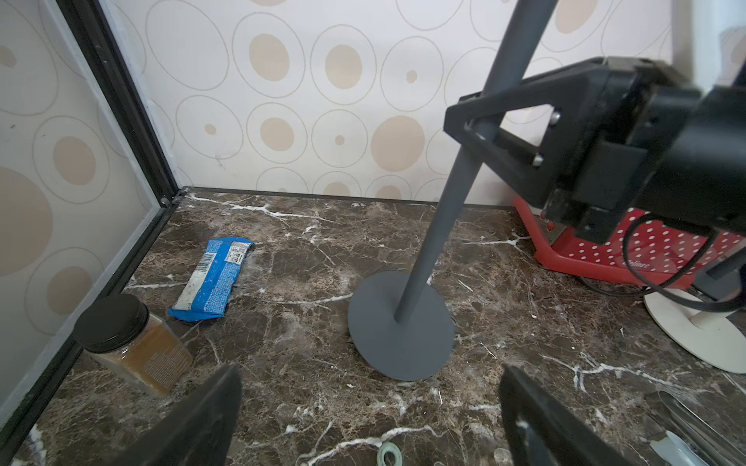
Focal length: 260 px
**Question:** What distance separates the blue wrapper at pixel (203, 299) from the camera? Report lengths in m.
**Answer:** 0.323

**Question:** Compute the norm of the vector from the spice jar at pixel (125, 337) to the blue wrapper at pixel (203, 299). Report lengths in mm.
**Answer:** 120

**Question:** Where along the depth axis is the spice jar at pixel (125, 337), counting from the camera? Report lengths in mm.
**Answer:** 204

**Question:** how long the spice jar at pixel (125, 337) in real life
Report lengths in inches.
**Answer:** 4.1

